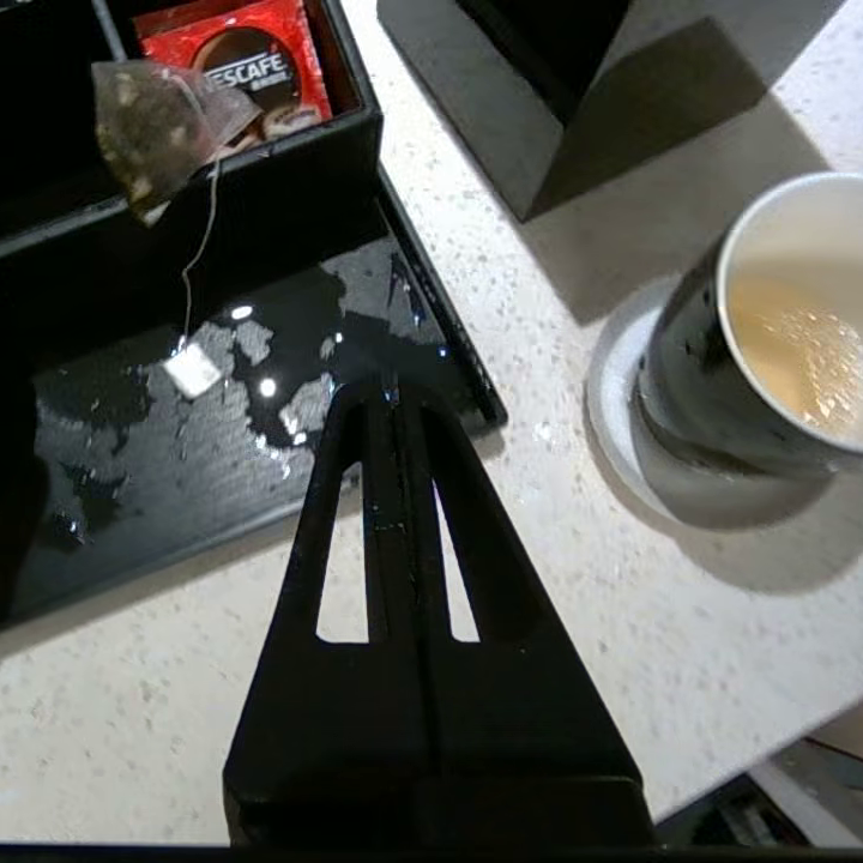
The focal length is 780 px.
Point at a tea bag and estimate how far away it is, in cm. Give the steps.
Pixel: (169, 118)
Opposite edges: (97, 62), (201, 164)
Apparent size = sqrt((201 - 97)**2 + (164 - 62)**2) = 146 px
True size ~ 4.6 cm
Depth = focal length * true size / apparent size = 780 * 4.6 / 146 = 24.6 cm
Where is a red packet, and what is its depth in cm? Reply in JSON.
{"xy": [239, 40], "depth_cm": 30.3}
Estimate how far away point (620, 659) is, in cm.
30.5
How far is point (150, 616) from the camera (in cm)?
30.6
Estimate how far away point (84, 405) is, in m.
0.320
